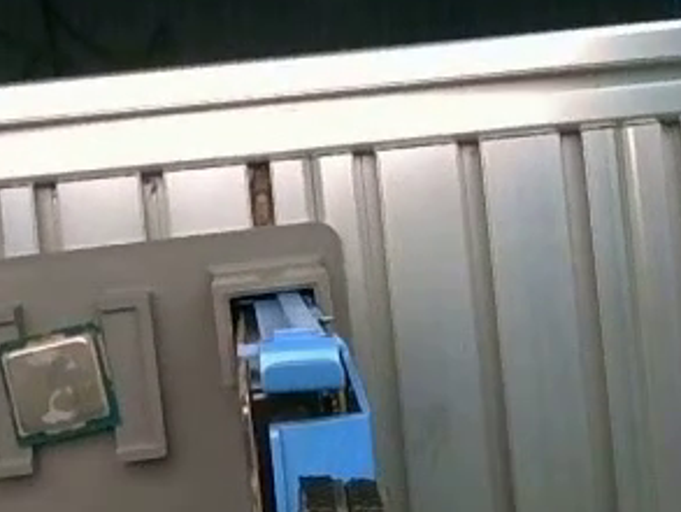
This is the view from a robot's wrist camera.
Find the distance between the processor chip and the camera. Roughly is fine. 13 in
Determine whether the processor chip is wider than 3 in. no
